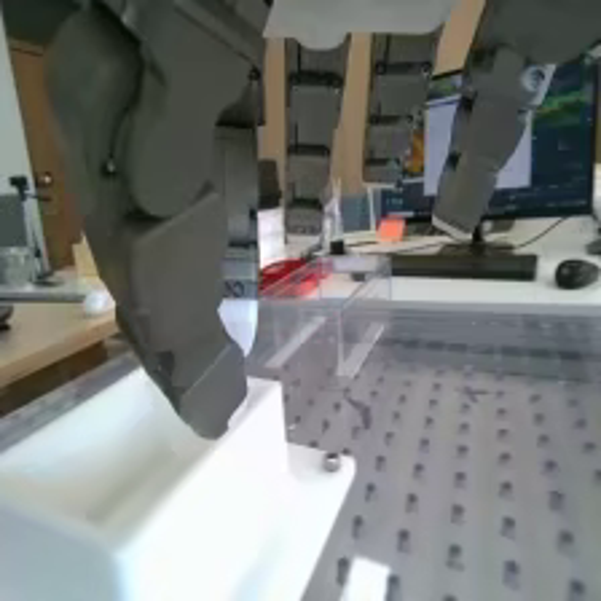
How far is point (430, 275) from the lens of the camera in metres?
0.922

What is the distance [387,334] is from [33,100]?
14.264ft

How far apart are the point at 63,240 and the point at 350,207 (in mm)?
2762

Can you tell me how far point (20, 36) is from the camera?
3408 millimetres

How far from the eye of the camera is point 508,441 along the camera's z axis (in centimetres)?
24.7

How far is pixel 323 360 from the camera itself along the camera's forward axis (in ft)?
1.197

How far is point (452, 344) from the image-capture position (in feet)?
1.278

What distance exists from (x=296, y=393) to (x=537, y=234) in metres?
1.141

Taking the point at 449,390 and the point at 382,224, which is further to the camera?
the point at 382,224

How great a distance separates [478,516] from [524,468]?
0.051 m

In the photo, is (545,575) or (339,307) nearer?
(545,575)

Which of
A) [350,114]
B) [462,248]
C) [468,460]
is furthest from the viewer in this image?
[350,114]

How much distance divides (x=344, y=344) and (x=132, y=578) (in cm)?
24.1

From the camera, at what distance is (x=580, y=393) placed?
28.5 cm

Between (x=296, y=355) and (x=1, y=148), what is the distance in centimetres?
419.3

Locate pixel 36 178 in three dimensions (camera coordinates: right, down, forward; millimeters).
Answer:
(-2610, -886, 3545)

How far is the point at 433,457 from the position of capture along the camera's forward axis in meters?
0.241

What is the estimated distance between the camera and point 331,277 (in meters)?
0.518

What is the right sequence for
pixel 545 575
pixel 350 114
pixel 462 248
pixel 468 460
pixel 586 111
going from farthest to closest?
pixel 350 114 → pixel 462 248 → pixel 586 111 → pixel 468 460 → pixel 545 575

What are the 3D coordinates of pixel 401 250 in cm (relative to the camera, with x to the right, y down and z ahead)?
(32.7, -12.3, 124.3)

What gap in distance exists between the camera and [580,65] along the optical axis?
34.75 inches

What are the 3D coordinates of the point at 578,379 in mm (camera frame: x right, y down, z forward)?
(226, 50, 301)

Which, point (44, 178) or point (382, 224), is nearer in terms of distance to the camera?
point (382, 224)
